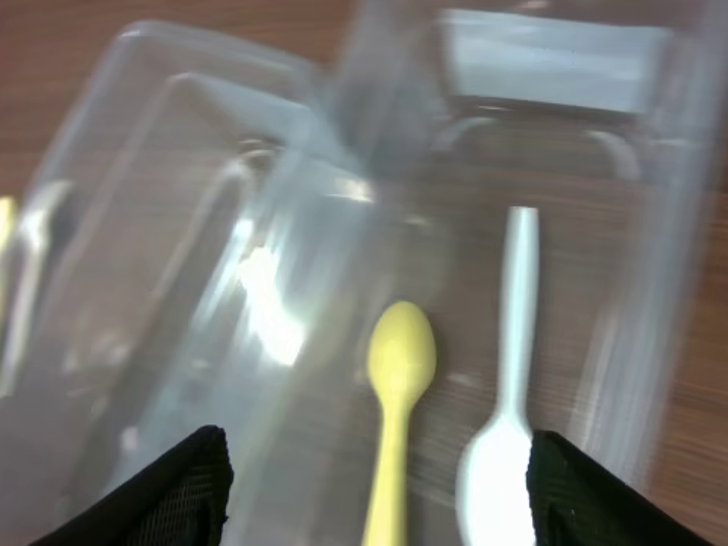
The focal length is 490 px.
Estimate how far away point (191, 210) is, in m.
0.334
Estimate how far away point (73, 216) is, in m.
0.366
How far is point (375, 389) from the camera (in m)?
0.259
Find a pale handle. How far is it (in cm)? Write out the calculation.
Location: (519, 296)
Edges: (513, 411), (523, 208)
Span in pixels = sqrt((523 - 513)^2 + (411 - 208)^2) = 203 px
Real span: about 10.1 cm
Distance from the camera = focal length * real span / span in pixels = 490 * 10.1 / 203 = 24.4 cm
